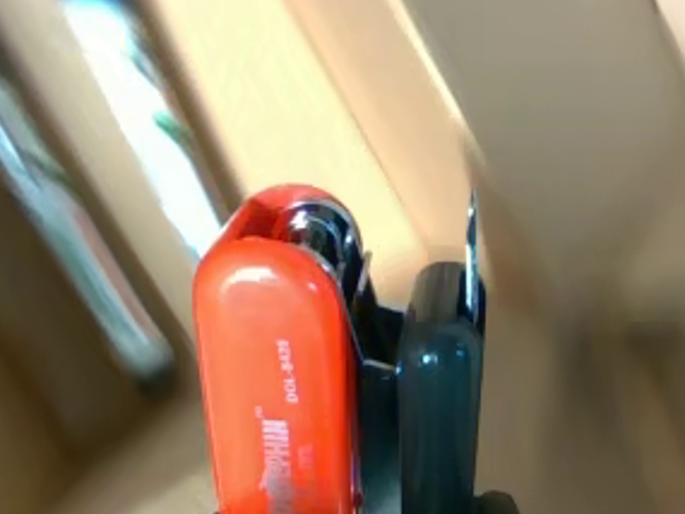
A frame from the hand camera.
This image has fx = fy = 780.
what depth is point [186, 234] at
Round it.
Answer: 10 inches
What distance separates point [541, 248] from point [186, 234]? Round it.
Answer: 4 inches
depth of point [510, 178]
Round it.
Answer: 10 inches
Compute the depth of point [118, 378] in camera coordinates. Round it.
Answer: 10 inches
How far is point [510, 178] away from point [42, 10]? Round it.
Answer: 6 inches
